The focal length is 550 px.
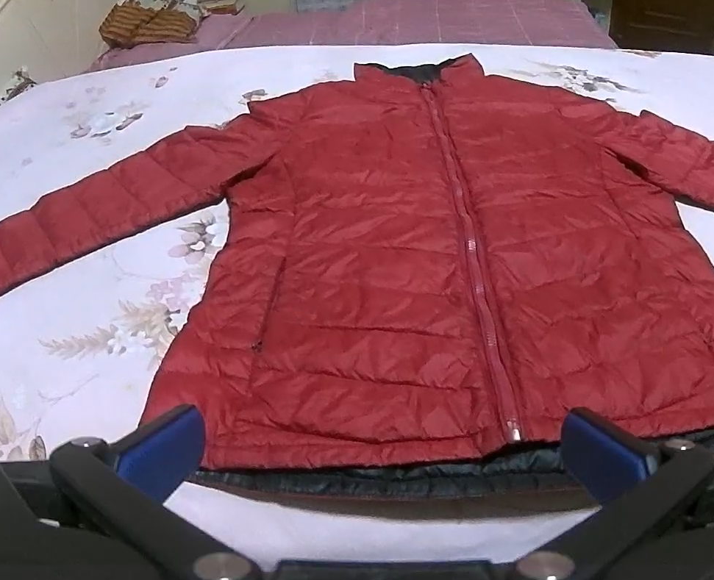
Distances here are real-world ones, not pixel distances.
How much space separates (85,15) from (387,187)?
175.2 centimetres

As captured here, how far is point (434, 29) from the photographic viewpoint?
5.674 feet

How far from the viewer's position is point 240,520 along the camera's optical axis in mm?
304

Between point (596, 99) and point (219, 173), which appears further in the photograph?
point (596, 99)

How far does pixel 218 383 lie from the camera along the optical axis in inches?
14.28

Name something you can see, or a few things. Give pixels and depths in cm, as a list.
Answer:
- pink bed (436,18): 182.2 cm
- striped bag (149,22): 184.2 cm
- white floral sheet (31,195): 60.1 cm
- red quilted jacket (414,253): 44.4 cm

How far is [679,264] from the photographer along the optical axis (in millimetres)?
421

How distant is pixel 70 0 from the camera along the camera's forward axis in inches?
60.00

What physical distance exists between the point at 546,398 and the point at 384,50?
718 mm

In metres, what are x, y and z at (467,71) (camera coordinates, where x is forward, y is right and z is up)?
(0.718, 0.153, 0.307)

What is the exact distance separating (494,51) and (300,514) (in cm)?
81.3

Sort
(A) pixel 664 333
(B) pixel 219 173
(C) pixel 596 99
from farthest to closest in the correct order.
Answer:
(C) pixel 596 99 > (B) pixel 219 173 > (A) pixel 664 333

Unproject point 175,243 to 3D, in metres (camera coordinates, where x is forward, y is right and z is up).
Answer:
(0.506, -0.175, 0.044)

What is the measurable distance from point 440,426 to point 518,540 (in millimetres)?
83

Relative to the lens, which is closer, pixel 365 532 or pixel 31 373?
pixel 365 532

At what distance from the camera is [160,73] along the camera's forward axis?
85.8 cm

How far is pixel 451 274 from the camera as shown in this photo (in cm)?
42.1

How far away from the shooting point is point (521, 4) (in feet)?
6.419
